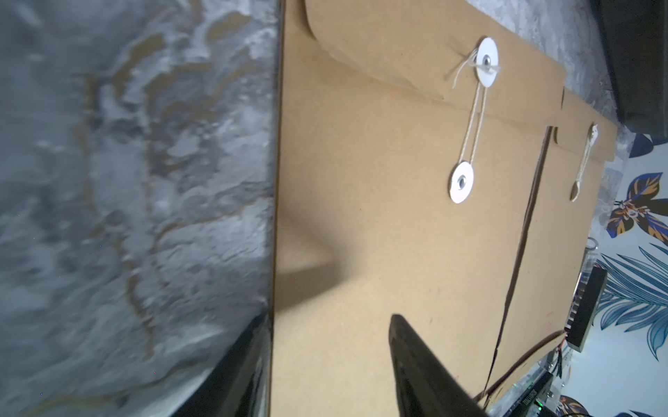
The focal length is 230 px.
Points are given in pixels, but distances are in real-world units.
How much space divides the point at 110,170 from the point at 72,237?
1.9 centimetres

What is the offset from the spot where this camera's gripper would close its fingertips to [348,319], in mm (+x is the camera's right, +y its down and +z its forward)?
(10, 10, 27)

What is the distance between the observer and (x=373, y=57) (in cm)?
9.6

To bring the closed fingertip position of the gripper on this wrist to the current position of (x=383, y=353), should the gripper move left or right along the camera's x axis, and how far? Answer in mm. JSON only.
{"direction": "right", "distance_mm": 34}

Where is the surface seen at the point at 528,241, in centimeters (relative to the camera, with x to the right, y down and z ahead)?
(20.1, 4.2, 23.5)

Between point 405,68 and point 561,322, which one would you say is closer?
point 405,68

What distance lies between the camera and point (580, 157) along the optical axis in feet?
0.886

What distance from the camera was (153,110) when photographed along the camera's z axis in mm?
65

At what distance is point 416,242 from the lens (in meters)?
0.138

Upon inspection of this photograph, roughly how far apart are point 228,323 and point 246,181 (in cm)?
5.2

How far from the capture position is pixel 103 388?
0.073 m

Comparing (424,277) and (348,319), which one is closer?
(348,319)

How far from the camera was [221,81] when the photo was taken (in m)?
0.072

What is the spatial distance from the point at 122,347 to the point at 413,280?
137 millimetres

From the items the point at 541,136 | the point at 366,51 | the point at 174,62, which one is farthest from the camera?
the point at 541,136

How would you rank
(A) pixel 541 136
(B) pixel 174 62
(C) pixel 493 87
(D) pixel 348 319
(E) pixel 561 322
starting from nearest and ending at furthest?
(B) pixel 174 62 → (D) pixel 348 319 → (C) pixel 493 87 → (A) pixel 541 136 → (E) pixel 561 322

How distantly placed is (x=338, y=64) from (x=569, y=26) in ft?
0.763

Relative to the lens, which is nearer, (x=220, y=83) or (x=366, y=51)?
(x=220, y=83)

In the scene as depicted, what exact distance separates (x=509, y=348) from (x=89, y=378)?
1.207 ft

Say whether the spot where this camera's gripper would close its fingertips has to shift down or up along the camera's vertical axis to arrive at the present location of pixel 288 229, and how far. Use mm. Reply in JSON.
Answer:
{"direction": "up", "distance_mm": 38}

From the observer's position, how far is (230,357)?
2.81 inches

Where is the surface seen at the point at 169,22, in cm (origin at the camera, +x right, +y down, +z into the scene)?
(-4.3, -4.5, 6.3)

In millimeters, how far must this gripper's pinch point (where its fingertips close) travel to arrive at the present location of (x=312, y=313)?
16

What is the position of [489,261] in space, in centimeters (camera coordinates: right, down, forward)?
(13.5, 5.1, 19.7)

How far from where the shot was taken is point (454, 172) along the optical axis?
14.3 centimetres

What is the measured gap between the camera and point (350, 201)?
10.7 centimetres

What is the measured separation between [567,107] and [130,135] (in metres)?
0.324
